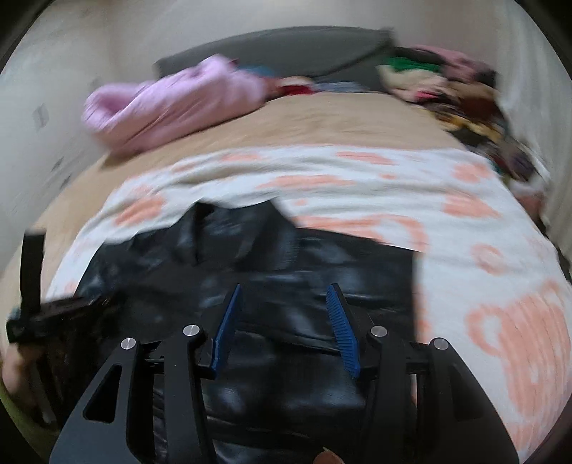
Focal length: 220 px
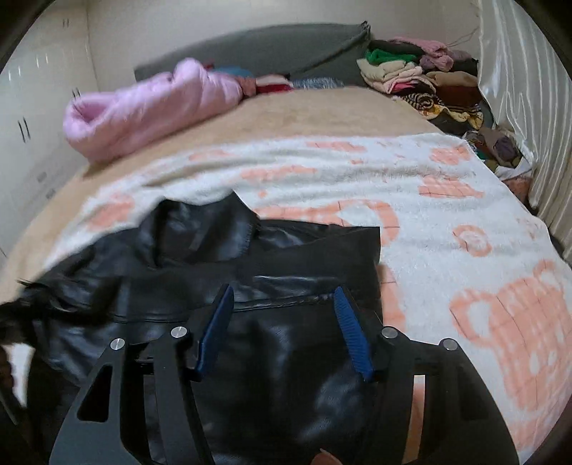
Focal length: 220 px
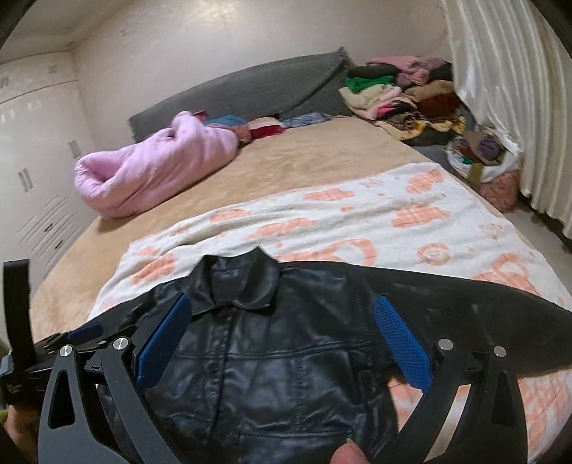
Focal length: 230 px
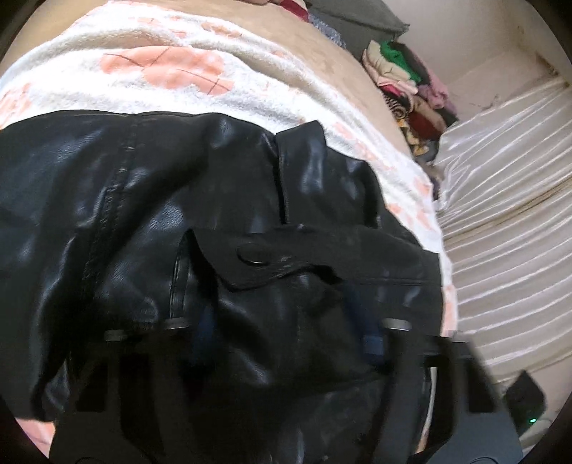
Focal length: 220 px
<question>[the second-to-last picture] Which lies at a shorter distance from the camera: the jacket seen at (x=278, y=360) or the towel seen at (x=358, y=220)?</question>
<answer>The jacket.</answer>
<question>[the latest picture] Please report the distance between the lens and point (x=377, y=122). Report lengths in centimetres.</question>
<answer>61.9 centimeters or so.</answer>
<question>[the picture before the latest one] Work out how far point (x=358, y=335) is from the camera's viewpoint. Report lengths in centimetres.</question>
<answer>It's 25.5 centimeters away.</answer>
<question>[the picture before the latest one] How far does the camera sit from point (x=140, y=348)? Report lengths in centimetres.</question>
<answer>Approximately 6.3 centimeters.</answer>
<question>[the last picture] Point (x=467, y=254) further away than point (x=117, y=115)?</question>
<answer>yes</answer>
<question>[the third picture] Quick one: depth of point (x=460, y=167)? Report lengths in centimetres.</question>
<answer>Approximately 106.6 centimeters.</answer>
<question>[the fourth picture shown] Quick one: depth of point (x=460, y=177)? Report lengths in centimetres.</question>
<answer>The depth is 138.6 centimeters.</answer>
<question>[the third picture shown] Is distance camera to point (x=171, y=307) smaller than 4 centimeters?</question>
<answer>no</answer>
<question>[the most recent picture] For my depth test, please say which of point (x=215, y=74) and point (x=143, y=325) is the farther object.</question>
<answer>Point (x=215, y=74) is the more distant one.</answer>
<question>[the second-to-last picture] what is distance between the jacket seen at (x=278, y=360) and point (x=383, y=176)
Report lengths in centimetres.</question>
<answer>~59.2 centimeters</answer>
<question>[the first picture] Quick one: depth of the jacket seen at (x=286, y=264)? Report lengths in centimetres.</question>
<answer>Roughly 23.0 centimeters.</answer>
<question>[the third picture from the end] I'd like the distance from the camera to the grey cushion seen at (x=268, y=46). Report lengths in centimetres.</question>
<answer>Somewhere near 128.5 centimeters.</answer>
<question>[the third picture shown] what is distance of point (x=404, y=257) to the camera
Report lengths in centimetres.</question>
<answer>Looks like 36.6 centimeters.</answer>
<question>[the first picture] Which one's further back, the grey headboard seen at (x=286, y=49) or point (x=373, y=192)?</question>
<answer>The grey headboard seen at (x=286, y=49) is more distant.</answer>
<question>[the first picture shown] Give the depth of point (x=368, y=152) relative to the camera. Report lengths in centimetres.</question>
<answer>Roughly 47.3 centimeters from the viewpoint.</answer>
